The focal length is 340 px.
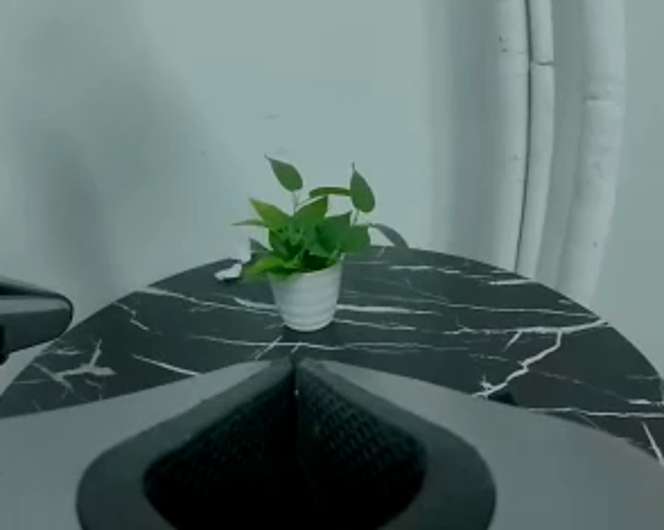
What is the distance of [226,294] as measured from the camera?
0.573 metres

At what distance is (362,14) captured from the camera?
2.233 ft

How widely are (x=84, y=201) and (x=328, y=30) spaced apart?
2.047 feet

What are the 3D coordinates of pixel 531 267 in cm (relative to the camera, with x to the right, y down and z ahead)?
(46.2, 1.7, 74.8)

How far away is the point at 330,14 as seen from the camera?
638mm

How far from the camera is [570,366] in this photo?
1.203ft

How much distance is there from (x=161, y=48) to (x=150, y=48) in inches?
0.81

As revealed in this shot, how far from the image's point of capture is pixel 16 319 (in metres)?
0.142

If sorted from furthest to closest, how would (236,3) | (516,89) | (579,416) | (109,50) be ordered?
(516,89) > (236,3) > (109,50) > (579,416)

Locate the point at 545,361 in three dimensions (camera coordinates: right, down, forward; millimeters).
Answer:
(253, 122, 380)

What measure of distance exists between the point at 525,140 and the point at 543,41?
20.9cm

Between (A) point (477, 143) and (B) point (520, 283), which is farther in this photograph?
(A) point (477, 143)

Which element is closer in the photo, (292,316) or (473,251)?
(292,316)

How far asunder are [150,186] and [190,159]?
0.093 m

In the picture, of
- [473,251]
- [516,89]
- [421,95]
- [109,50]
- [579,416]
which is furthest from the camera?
[473,251]

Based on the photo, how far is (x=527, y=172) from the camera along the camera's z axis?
0.678 meters

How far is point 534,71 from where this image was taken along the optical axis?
57.1 cm

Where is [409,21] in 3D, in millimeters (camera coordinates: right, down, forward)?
(226, -646, 767)

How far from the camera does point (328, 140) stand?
74.8 cm

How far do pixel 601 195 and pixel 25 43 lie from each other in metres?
1.050

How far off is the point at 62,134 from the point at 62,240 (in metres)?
0.185

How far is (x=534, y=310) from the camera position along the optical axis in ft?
1.572

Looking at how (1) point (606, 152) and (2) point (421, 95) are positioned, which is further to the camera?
(2) point (421, 95)
